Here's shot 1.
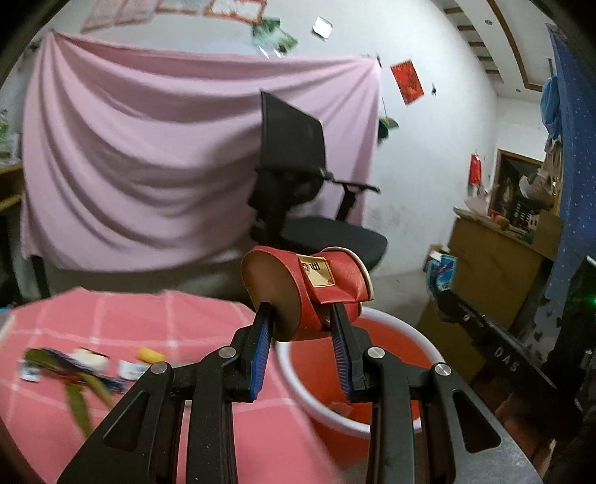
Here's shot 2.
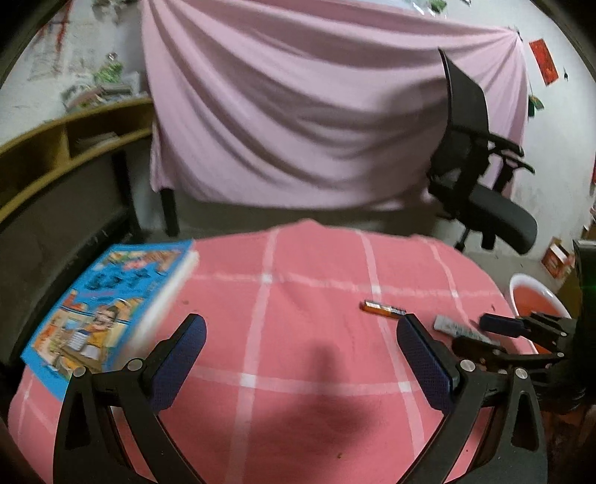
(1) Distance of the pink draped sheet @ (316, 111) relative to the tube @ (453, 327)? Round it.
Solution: 80 centimeters.
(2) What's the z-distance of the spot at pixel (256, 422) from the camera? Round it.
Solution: 10 centimeters.
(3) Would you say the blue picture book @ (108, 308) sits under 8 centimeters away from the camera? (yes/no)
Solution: No.
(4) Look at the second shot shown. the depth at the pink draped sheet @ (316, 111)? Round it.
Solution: 72 centimeters.
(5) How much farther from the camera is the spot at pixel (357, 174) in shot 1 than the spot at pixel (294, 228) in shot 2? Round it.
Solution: 93 centimeters.
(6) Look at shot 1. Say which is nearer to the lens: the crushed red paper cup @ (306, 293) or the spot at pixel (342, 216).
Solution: The crushed red paper cup @ (306, 293).
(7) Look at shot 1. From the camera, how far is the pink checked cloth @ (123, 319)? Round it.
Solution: 22 centimeters.
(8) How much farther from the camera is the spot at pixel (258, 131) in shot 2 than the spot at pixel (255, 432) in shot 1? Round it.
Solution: 61 centimeters.
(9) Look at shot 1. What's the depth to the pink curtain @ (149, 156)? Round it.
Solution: 67 centimeters.
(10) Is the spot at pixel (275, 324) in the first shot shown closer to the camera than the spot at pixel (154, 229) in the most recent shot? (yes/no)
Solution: Yes.
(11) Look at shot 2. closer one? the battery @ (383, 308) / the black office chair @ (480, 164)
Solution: The battery.
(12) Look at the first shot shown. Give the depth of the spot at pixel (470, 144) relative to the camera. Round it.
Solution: 190 centimeters.
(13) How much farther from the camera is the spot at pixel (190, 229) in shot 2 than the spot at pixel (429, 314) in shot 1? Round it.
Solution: 24 centimeters.
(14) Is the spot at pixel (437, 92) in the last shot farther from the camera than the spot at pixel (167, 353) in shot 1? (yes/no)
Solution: Yes.
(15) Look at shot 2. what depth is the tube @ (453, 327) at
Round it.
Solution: 17 centimeters.
